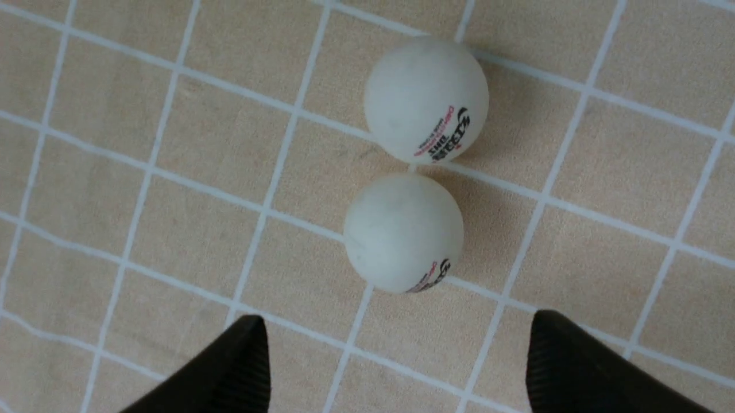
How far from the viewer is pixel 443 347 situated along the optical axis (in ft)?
0.647

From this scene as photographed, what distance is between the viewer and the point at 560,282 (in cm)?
18.9

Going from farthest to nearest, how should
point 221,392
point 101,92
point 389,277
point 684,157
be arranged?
point 101,92 > point 684,157 > point 389,277 > point 221,392

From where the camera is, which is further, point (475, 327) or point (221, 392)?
point (475, 327)

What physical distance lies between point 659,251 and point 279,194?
13.9 cm

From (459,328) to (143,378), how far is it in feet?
0.426

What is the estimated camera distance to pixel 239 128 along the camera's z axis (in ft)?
0.645

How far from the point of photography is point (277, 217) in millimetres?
199

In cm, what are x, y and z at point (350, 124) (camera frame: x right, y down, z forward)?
(-1.0, -3.4, 19.2)

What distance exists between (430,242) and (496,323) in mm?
56

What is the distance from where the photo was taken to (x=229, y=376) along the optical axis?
0.093m

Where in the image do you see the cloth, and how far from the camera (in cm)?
(86,190), 20.7 cm

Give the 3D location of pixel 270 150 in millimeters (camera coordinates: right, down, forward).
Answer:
(-41, -25, 196)

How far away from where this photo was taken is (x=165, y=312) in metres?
0.209

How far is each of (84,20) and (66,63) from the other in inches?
0.71

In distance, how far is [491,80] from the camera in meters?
0.184

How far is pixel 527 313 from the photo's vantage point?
192mm

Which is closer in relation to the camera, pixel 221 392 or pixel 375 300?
pixel 221 392
